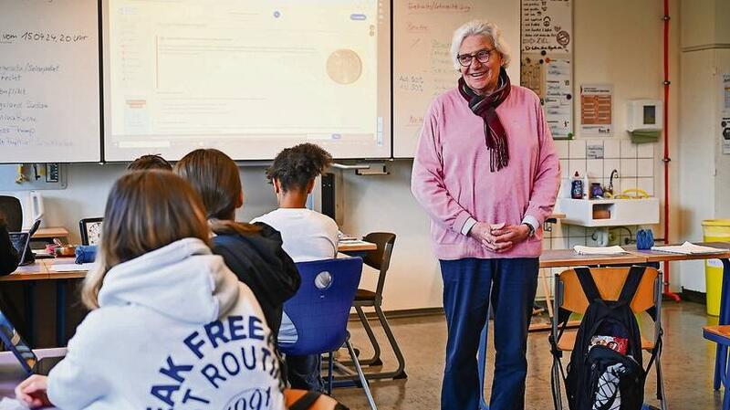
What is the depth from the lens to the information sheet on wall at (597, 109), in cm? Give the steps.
Opposite edges: (596, 83), (596, 135)
Real size parallel to the image plane ≈ 40.2 cm
Apparent size = 135 − 83 = 52 px
Focal length ≈ 860 px
Distance = focal length × real size / apparent size = 860 × 40.2 / 52 = 664.8 cm
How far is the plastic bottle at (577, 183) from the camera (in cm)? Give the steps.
Opposite edges: (577, 170), (577, 199)
Real size parallel to the image plane ≈ 21.2 cm
Apparent size = 199 − 170 = 29 px
Distance = focal length × real size / apparent size = 860 × 21.2 / 29 = 628.7 cm
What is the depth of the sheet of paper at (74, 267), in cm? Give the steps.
Opposite edges: (49, 268), (92, 267)
Real size parallel to the image plane ≈ 18.4 cm
Apparent size = √((92 − 49)² + (268 − 267)²) = 43 px
Distance = focal length × real size / apparent size = 860 × 18.4 / 43 = 368.0 cm
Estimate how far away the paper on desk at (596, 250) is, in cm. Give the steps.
Opposite edges: (573, 250), (625, 250)
Real size parallel to the image plane ≈ 24.8 cm
Apparent size = 625 − 573 = 52 px
Distance = focal length × real size / apparent size = 860 × 24.8 / 52 = 410.2 cm
